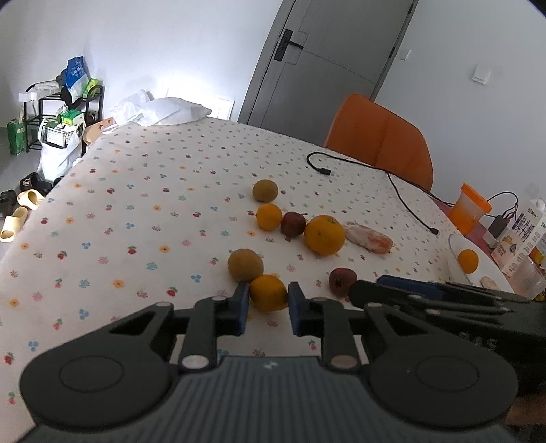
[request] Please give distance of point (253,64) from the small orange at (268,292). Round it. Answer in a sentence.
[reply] The distance is about 66 inches.
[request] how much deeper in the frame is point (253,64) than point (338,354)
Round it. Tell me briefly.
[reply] 53 inches more distance.
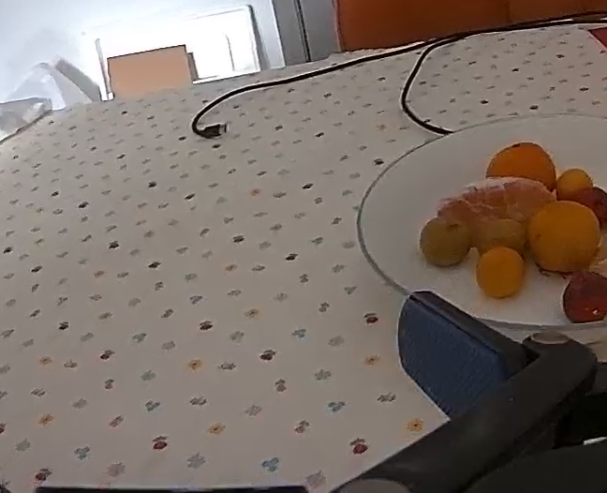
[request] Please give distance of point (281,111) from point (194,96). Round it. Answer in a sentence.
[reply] The distance is about 5 inches.
